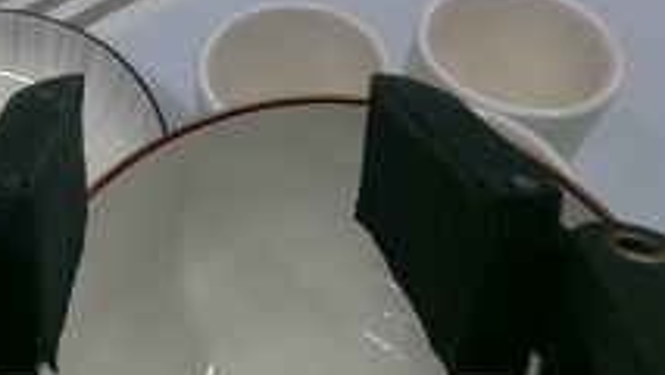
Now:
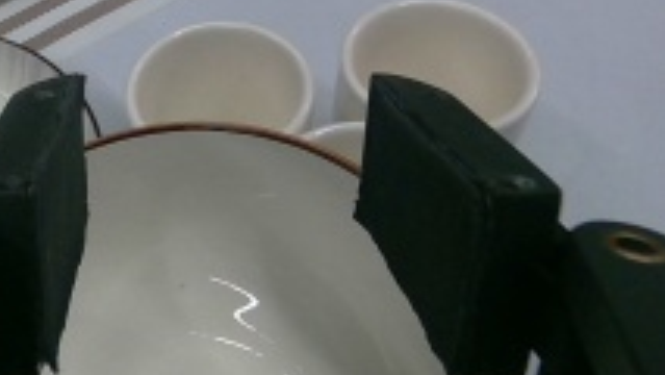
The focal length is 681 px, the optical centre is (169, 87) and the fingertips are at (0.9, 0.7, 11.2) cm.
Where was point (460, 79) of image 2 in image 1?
[533, 65]
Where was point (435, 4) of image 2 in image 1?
out of view
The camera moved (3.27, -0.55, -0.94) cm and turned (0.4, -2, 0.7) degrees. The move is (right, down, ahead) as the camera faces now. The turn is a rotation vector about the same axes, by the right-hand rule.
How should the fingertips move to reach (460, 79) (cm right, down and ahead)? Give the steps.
Match in image 1: (533, 65)
Lens distortion: small
Corrected for the turn = (533, 65) rotated by (-0.4, 2, -0.7) degrees = (564, 65)
Parallax in x = 564 - 460 = 104 px
Pixels from centre = 564 - 169 = 395 px
Depth = (focal length * move right - pixels from centre * move ahead) / parallax = (681 * 3.27 - 395 * (-0.94)) / 104 = (2226.87 - (-371.3)) / 104 = 2598.17 / 104 = 25.0 cm
Right of the camera = (x - centre x) * depth / focal length = (460 - 169) * 25.0 / 681 = 10.7 cm
Down from the camera = (y - centre y) * depth / focal length = (79 - 87) * 25.0 / 681 = -0.3 cm
From the fingertips = (right, down, depth) - fingertips = (10.7, -0.3, 25.0) - (0.9, 0.7, 11.2) = (9.8, -1.0, 13.8) cm
Between the fingers? no
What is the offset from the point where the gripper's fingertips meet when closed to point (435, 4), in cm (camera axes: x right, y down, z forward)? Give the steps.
Match in image 1: out of view, so can't triangulate
Depth: about 24.3 cm
Right of the camera = (x - centre x) * depth / focal length = (435 - 169) * 24.3 / 681 = 9.5 cm
Down from the camera = (y - centre y) * depth / focal length = (4 - 87) * 24.3 / 681 = -3.0 cm
From the fingertips = (right, down, depth) - fingertips = (9.5, -3.0, 24.3) - (0.9, 0.7, 11.2) = (8.6, -3.7, 13.1) cm
Between the fingers? no
